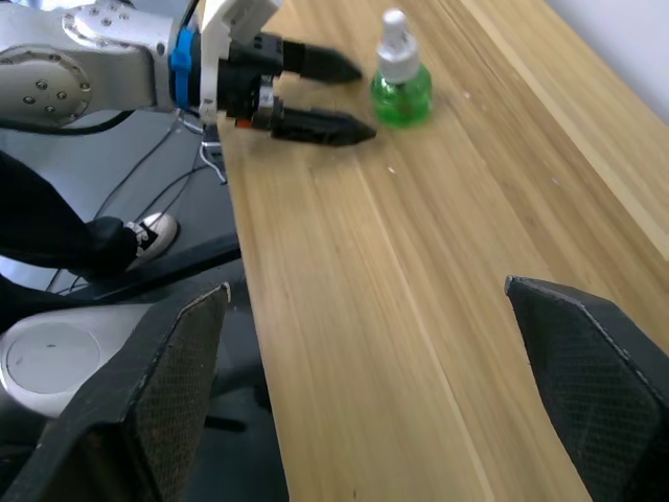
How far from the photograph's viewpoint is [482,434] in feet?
0.648

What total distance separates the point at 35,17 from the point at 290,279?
0.218 meters

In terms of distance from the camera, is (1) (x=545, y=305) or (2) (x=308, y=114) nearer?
(1) (x=545, y=305)

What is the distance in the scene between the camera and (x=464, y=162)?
27.3 centimetres

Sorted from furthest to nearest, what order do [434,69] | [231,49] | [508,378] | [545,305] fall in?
[434,69] → [231,49] → [508,378] → [545,305]

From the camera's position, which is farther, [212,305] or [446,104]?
[446,104]

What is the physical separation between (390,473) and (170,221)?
0.933 m

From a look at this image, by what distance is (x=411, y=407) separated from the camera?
210mm

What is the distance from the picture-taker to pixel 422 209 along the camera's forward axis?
26.3cm

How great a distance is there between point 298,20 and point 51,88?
0.233m

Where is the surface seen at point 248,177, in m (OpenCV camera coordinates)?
(-0.063, -0.054, 0.304)

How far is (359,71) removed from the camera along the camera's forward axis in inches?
12.94

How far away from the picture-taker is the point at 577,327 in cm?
7.6

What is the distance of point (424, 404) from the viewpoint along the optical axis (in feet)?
0.687

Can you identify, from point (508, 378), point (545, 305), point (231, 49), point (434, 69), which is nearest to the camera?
point (545, 305)

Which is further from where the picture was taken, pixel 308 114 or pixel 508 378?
pixel 308 114

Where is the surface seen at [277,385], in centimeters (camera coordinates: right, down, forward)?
(-3.1, 7.6, 23.0)

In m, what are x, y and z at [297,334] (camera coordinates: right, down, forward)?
(-0.021, 0.050, 0.241)

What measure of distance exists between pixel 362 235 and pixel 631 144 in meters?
0.179

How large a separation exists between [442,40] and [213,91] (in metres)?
0.196

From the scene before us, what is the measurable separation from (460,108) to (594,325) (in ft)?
0.842

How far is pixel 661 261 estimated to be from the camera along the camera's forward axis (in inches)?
8.51

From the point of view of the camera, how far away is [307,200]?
0.284m
